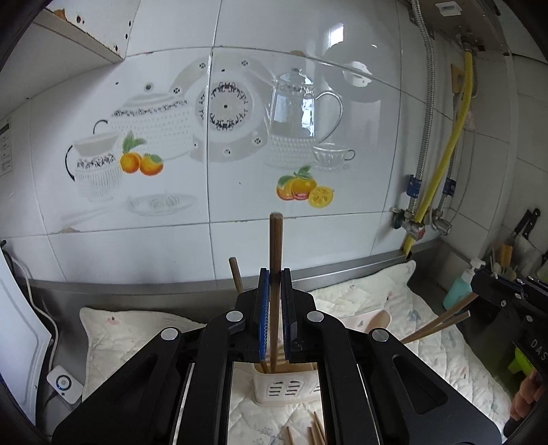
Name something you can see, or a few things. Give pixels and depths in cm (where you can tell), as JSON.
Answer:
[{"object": "white appliance", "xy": [14, 325]}, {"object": "cream holder", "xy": [286, 390], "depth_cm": 20.4}, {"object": "brown chopstick", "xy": [276, 246]}, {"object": "quilted cloth", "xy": [113, 339], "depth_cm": 27.0}]

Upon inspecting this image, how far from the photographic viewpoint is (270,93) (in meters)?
0.24

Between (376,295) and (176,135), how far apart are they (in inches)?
20.42

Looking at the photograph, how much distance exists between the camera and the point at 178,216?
0.28m

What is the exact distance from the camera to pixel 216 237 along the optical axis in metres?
0.31

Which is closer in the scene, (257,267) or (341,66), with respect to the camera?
(341,66)

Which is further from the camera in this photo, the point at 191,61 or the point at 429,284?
the point at 429,284

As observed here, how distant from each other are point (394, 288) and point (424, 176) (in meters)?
0.29

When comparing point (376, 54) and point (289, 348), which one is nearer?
point (289, 348)

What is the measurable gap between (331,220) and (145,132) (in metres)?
0.32

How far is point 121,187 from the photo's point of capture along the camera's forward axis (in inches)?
9.24

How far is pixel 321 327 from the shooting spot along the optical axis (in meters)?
0.07

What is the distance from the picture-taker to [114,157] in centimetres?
21.4

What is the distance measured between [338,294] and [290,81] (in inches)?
15.40

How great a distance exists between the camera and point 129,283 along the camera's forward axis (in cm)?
29.8

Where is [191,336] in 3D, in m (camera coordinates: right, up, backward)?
(-0.035, -0.047, -0.072)

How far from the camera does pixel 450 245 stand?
0.49 metres

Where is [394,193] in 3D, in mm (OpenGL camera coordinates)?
(246, 57, -386)
